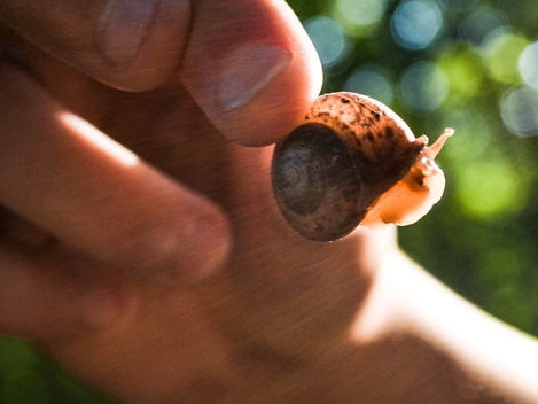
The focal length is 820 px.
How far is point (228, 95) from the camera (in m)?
0.102
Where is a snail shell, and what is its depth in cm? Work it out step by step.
Pixel: (353, 170)
Opposite edges: (271, 177), (434, 163)
Apparent span = √((434 - 271)² + (177 - 163)²) = 164 px
True span ≈ 2.1 cm
Depth = focal length · true span / apparent span = 820 · 2.1 / 164 = 10.5 cm
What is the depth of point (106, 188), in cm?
11.6
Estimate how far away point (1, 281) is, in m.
0.119
